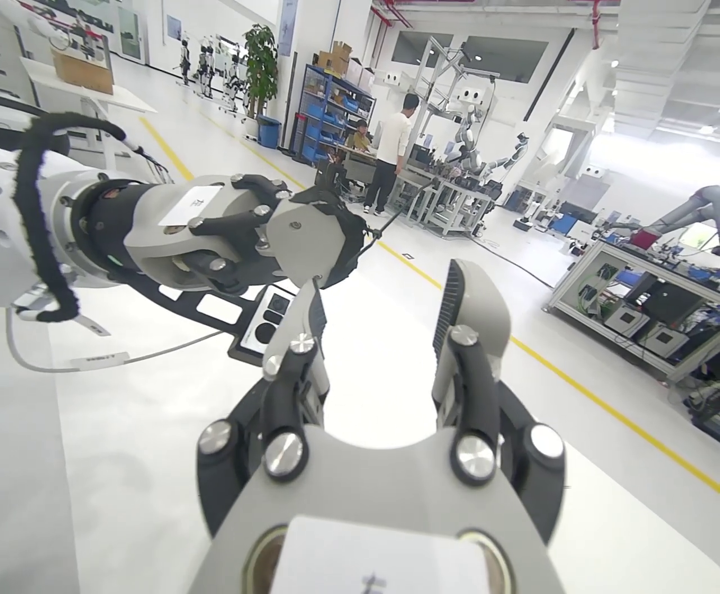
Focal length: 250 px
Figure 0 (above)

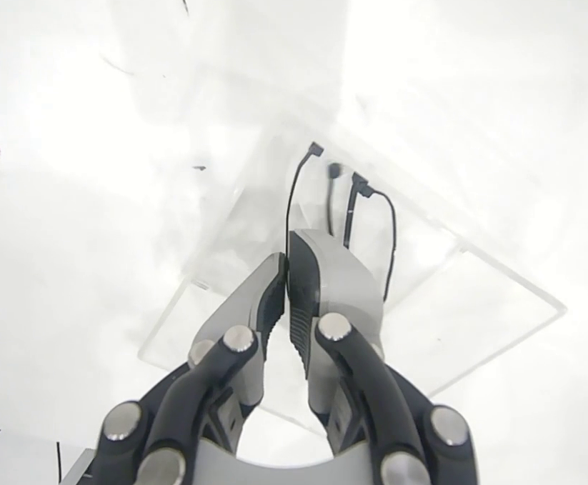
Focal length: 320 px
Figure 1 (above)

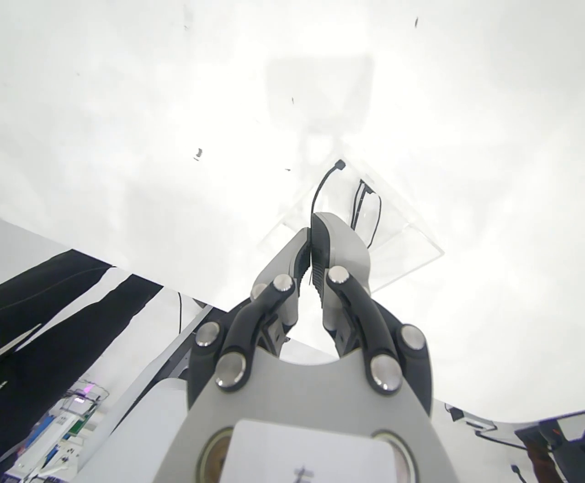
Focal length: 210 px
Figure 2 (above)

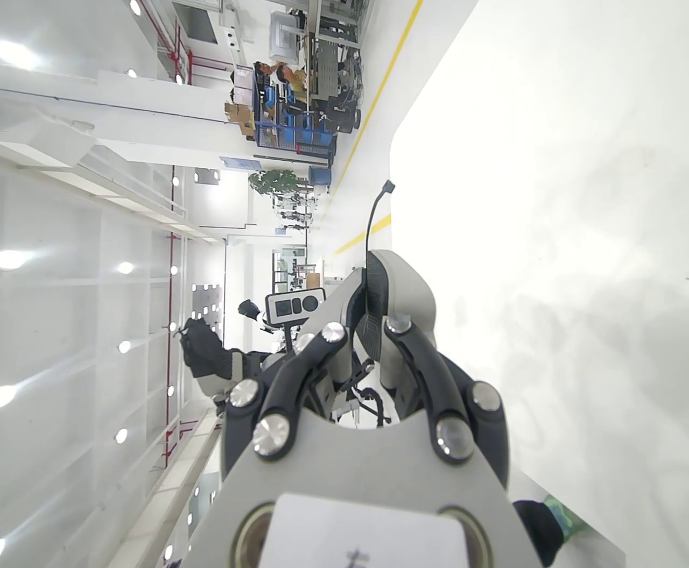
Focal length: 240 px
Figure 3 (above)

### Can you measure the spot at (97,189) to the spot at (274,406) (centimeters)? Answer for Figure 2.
approx. 27.8 centimetres

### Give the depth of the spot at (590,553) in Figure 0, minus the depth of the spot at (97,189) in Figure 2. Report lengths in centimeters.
13.8 centimetres

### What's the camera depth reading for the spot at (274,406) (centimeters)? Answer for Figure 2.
approx. 5.2 centimetres

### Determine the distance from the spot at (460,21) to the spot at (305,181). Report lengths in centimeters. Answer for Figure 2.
approx. 12.3 centimetres

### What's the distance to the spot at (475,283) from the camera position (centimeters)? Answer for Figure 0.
approx. 9.5 centimetres

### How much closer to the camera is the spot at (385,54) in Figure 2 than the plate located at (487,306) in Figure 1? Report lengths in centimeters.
2.3 centimetres

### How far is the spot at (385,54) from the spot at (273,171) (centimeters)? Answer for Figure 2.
approx. 10.3 centimetres

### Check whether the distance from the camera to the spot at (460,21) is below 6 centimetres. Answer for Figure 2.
nope

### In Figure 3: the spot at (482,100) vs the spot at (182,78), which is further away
the spot at (182,78)

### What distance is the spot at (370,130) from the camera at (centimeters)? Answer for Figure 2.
approx. 13.7 centimetres

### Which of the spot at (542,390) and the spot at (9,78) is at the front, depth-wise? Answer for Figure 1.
the spot at (9,78)

